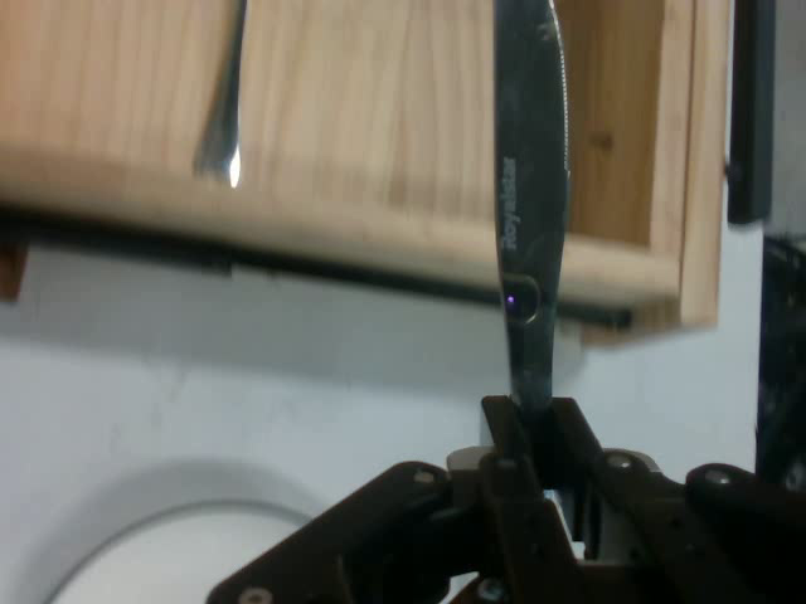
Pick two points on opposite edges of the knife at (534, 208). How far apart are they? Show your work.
Actual size ≈ 1.5 cm
Opposite edges: (496, 208), (567, 208)
Size in the image = 567 − 496 = 71 px
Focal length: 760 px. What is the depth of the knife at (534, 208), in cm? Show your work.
Depth = focal length × actual size / size in the image = 760 × 1.5 / 71 = 16.1 cm
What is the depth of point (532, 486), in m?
0.129
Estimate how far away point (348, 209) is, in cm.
31.5
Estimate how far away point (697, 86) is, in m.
0.349
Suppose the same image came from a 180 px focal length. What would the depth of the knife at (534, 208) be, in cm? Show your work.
Depth = focal length × actual size / size in the image = 180 × 1.5 / 71 = 3.8 cm
